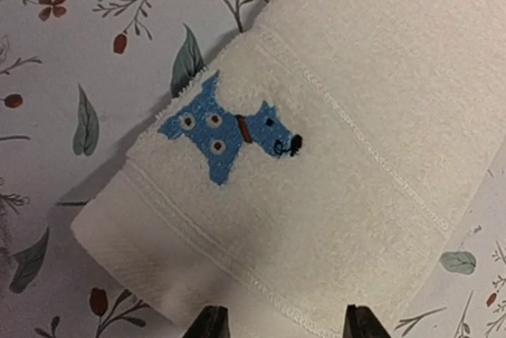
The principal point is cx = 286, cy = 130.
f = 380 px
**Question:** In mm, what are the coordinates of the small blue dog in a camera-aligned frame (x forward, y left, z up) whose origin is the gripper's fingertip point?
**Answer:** 51, 26, 51

